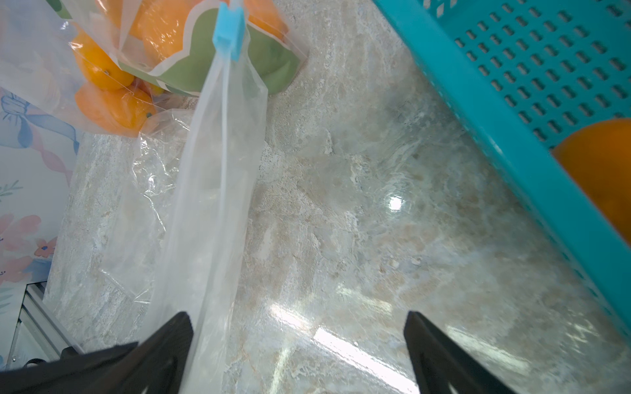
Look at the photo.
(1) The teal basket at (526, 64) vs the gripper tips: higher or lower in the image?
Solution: Higher
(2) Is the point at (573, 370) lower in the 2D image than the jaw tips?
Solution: Yes
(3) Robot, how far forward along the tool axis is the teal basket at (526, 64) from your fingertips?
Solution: About 13.2 cm
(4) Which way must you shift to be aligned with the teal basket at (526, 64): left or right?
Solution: Right
